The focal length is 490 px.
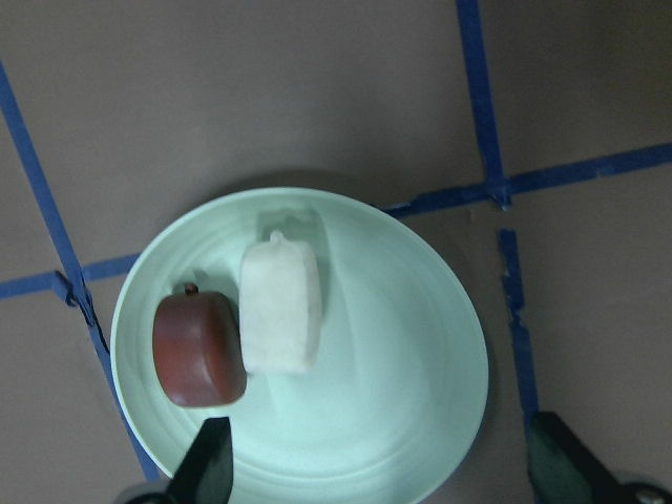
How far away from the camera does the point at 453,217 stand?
0.248m

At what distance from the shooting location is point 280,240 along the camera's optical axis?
0.770 ft

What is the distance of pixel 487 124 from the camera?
0.234m

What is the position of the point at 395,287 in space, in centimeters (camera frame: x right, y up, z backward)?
(2.9, -1.9, -25.6)

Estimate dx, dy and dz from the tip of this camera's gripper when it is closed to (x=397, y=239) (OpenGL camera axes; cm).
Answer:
(1.6, 6.4, -7.8)

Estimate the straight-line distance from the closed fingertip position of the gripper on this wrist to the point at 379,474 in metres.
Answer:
0.148

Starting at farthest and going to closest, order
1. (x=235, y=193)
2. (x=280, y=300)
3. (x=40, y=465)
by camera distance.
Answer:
(x=40, y=465), (x=235, y=193), (x=280, y=300)

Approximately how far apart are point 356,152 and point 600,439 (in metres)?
0.214

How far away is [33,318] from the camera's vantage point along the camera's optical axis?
0.283 m

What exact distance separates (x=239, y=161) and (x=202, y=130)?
2.4 cm

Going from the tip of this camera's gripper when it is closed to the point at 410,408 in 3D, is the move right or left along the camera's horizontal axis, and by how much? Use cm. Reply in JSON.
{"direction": "right", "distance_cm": 2.8}

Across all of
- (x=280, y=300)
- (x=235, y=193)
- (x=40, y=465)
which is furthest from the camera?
(x=40, y=465)

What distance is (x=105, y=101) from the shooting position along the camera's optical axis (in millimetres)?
243

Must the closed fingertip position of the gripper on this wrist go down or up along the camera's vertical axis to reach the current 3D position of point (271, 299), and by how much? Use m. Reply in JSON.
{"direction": "up", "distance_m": 0.035}

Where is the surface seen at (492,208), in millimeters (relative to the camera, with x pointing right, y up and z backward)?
(77, 22, -245)

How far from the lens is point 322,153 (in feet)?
0.800

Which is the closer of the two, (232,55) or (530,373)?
(232,55)

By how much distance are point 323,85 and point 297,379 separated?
161 mm

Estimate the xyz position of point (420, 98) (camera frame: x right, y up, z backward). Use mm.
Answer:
(38, 73, -233)

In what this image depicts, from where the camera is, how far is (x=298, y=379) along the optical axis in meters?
0.278

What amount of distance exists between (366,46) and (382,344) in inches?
6.04

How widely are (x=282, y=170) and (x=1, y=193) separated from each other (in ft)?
0.511

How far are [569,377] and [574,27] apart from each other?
0.179m

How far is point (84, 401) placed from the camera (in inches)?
11.68

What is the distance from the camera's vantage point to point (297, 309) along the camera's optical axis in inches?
9.09

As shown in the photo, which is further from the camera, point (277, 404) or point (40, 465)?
point (40, 465)

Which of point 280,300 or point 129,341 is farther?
point 129,341
